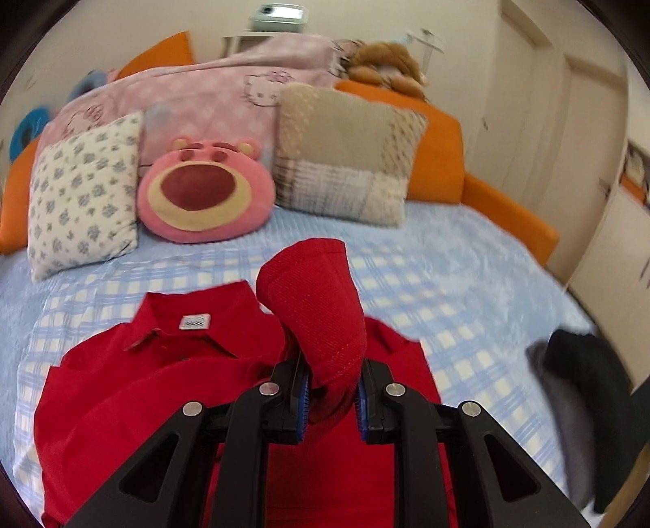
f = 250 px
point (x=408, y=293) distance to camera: 46 centimeters.
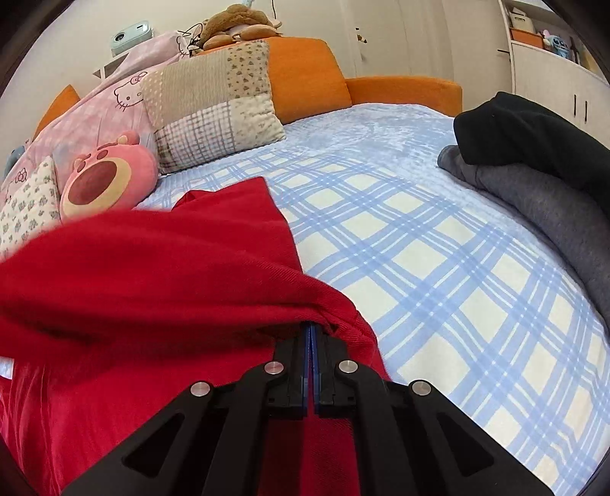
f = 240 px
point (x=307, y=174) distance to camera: 28 centimeters.
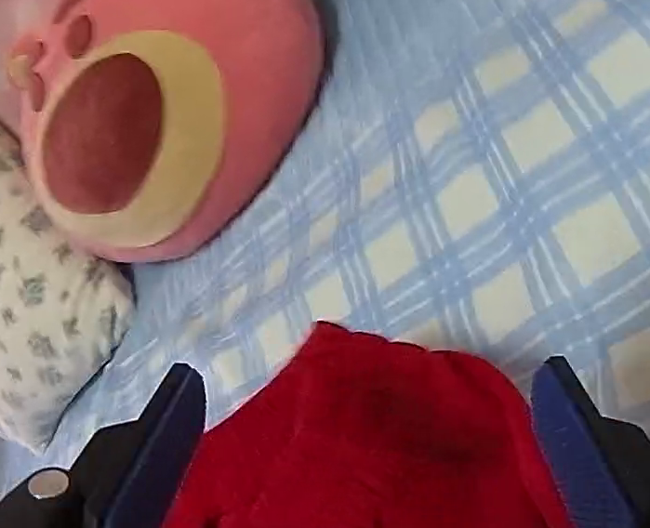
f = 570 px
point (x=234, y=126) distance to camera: 41 centimeters.
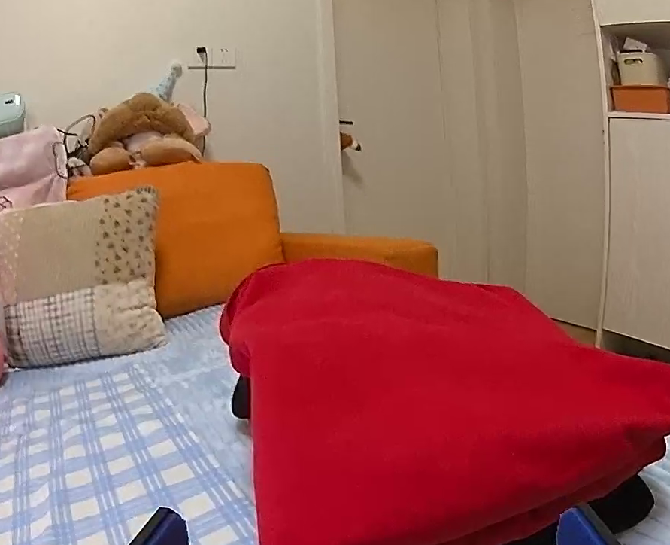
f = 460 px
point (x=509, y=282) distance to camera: 238 centimeters.
